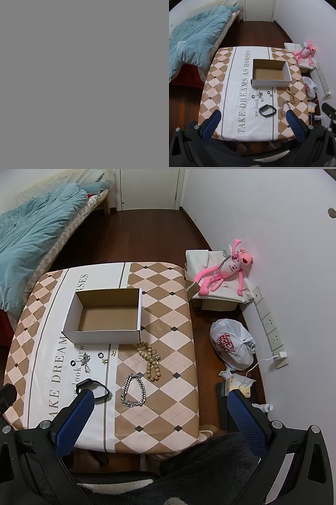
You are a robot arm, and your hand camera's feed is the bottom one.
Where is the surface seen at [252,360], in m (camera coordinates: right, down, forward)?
(0.473, 0.123, 0.795)

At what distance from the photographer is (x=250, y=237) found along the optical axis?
2.306ft

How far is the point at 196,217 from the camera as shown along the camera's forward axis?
1.417 m

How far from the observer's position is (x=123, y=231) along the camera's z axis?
4.706 ft

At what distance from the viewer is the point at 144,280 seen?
481 mm

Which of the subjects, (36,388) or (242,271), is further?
(242,271)

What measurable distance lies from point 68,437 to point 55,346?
0.382m

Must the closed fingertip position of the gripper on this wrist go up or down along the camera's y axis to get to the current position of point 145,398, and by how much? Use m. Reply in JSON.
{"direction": "down", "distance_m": 0.090}

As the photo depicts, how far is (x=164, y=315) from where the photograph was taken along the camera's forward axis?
42.8 centimetres

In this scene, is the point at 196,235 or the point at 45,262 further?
the point at 196,235

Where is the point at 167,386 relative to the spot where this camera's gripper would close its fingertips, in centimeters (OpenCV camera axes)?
(0.5, 6.8, 21.8)

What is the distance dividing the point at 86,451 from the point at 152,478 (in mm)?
447

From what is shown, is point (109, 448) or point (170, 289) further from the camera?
point (170, 289)

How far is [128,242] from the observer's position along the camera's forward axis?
1.324 m

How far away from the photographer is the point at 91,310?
0.410m

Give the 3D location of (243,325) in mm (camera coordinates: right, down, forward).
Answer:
(481, -78, 928)

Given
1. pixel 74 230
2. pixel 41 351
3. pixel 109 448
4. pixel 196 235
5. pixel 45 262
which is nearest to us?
pixel 109 448

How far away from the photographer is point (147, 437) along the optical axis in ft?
0.945

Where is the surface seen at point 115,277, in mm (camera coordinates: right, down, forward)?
(-169, -195, 478)

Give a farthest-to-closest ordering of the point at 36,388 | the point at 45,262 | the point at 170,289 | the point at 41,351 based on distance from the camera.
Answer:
the point at 45,262
the point at 170,289
the point at 41,351
the point at 36,388

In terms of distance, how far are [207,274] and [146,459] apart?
0.992 meters

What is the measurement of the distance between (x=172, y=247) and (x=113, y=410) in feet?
4.757

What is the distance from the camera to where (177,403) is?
0.330m

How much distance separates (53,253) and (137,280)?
0.574 m

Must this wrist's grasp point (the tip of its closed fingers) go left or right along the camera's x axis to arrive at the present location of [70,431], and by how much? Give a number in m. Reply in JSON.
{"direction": "left", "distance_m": 0.051}

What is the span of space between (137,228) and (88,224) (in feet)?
2.458

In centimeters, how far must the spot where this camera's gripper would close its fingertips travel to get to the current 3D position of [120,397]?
23.6
